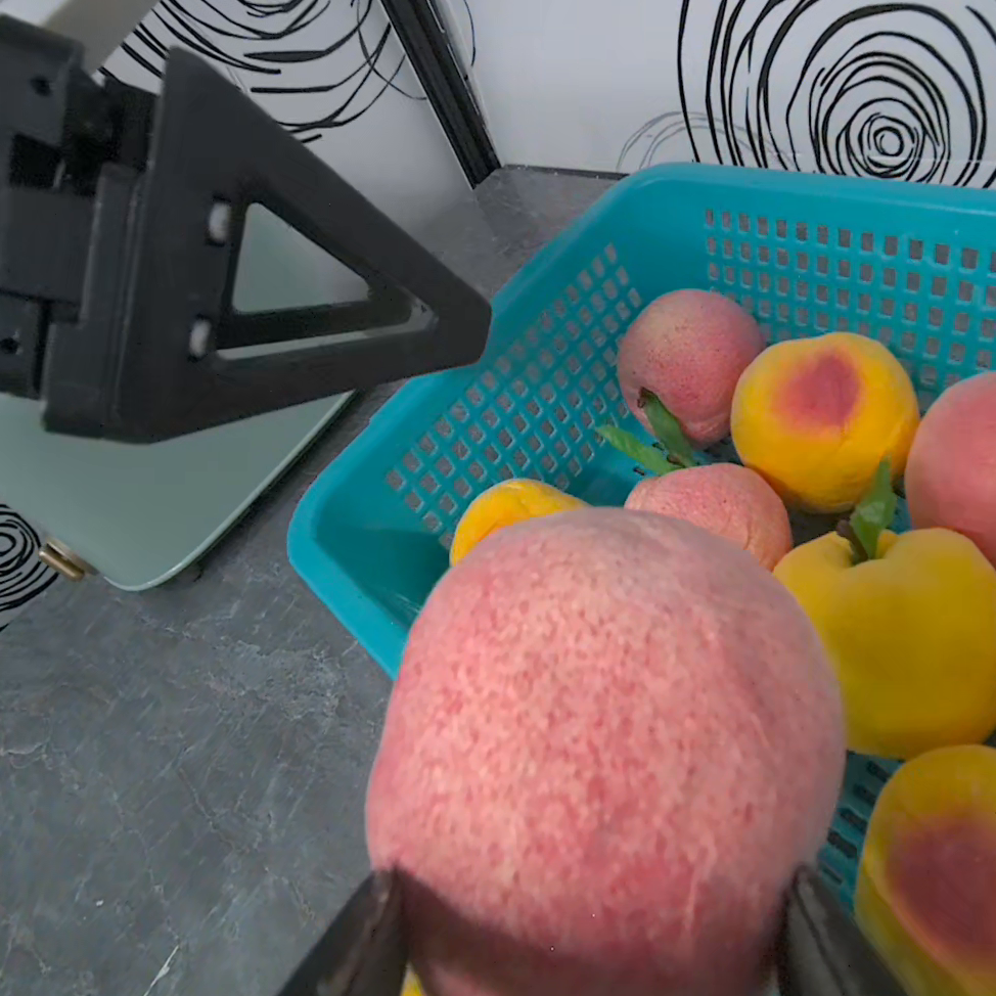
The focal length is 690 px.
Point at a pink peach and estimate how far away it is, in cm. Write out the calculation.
Location: (689, 344)
Endpoints: (665, 407), (713, 293)
Size in the image = √((713 − 665)² + (407 − 293)²) = 124 px
True size ≈ 5.7 cm
Depth = focal length × true size ÷ size in the image = 690 × 5.7 ÷ 124 = 31.7 cm
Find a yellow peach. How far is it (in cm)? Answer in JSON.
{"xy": [826, 403], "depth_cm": 27.3}
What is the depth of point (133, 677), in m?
0.42
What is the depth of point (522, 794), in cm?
8.6
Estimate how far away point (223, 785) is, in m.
0.35
